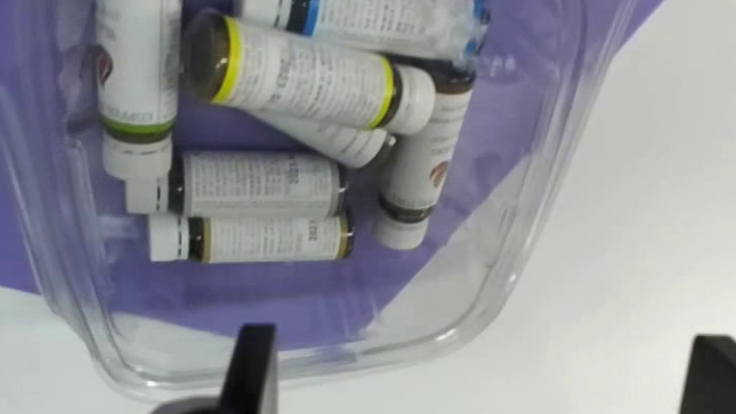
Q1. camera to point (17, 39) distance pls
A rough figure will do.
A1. 24 centimeters

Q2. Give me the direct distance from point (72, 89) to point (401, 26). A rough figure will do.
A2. 11 centimeters

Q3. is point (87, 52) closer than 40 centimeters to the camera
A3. Yes

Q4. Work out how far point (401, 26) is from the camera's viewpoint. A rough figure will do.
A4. 23 centimeters

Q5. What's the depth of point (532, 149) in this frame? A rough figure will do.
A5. 32 centimeters

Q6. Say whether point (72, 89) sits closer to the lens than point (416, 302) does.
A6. Yes

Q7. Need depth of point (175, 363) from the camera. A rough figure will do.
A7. 36 centimeters

